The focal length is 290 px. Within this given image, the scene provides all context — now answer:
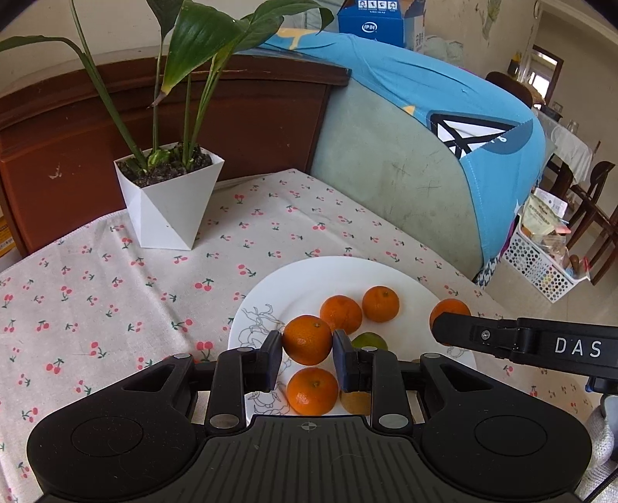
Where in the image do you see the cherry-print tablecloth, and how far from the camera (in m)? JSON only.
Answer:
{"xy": [96, 293], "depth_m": 0.203}

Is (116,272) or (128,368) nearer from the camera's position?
(128,368)

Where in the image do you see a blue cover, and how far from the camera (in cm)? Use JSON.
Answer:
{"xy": [443, 128], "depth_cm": 30.4}

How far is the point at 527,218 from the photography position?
35.47 inches

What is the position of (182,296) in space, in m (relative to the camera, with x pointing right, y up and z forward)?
(-0.107, -0.025, 0.225)

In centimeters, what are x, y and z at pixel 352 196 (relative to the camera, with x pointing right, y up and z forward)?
(6.8, 11.4, 45.2)

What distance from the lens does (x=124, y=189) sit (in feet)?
0.717

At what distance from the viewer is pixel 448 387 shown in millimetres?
71

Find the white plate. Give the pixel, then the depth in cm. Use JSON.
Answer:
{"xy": [304, 274], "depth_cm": 25.7}

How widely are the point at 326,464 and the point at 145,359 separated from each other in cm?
18.2

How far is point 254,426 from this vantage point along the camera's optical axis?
5.8cm

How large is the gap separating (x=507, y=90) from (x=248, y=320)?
2.051 m

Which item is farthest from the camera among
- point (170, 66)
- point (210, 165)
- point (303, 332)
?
point (210, 165)

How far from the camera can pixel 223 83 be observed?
0.853ft

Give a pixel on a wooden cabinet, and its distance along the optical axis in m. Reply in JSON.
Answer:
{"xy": [247, 115], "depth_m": 0.317}

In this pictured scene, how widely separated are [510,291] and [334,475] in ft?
4.048

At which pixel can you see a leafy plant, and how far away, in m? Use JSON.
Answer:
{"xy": [201, 40], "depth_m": 0.068}

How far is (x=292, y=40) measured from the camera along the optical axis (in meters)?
0.403

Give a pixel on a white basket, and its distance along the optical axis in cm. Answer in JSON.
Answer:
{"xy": [541, 266], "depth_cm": 91.3}

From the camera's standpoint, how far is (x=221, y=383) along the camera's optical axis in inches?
3.05

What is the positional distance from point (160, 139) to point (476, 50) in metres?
1.979

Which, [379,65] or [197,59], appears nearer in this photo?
[197,59]

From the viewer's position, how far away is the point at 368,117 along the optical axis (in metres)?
0.375
